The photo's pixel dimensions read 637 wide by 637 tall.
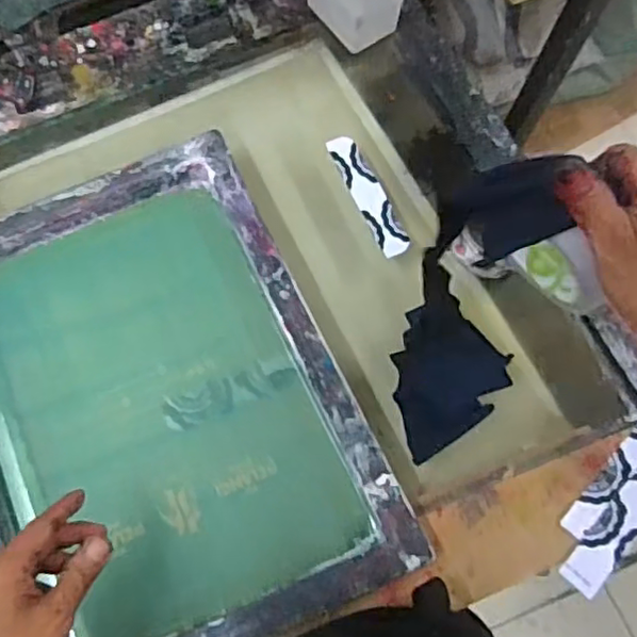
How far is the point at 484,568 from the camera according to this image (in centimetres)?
59.2

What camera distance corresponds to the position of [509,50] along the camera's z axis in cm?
139.7

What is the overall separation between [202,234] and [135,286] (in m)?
0.085

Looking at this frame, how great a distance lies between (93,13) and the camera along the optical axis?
38.05 inches

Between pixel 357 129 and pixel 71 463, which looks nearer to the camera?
pixel 71 463

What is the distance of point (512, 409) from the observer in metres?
0.677

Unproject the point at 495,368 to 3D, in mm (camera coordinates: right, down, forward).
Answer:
(157, 44, 625)

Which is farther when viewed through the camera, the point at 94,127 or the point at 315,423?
the point at 94,127

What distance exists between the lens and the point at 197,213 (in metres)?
0.665

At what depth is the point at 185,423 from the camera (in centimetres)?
61.0

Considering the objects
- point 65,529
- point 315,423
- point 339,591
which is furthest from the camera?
point 315,423

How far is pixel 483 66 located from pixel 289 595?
1.204m

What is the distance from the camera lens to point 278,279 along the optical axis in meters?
0.628

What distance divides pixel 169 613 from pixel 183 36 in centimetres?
60.1

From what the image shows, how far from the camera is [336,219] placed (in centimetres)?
72.9

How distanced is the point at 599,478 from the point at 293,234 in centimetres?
37.3

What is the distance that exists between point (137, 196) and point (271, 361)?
221 millimetres

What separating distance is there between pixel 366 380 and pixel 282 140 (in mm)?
287

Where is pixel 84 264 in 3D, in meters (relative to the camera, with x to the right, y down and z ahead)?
(-0.236, -0.054, 0.643)

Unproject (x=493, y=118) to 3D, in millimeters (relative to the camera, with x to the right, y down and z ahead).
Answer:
(183, -213, 734)

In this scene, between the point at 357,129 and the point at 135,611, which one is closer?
the point at 135,611

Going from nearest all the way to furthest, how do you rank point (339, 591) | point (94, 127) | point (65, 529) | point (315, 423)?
point (65, 529) → point (339, 591) → point (315, 423) → point (94, 127)

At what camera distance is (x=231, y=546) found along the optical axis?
0.583m
